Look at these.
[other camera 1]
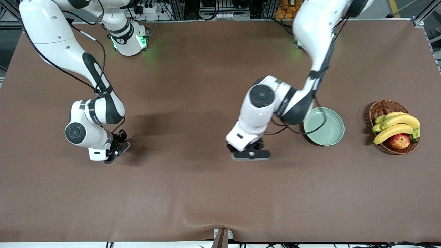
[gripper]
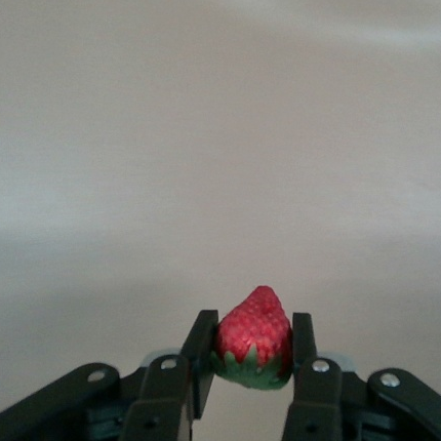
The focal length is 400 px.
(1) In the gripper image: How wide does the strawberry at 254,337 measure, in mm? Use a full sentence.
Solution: Measured across, the strawberry at 254,337 comes to 27 millimeters.
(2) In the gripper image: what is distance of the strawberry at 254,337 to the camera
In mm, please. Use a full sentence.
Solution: By my estimate, the strawberry at 254,337 is 133 millimeters from the camera.
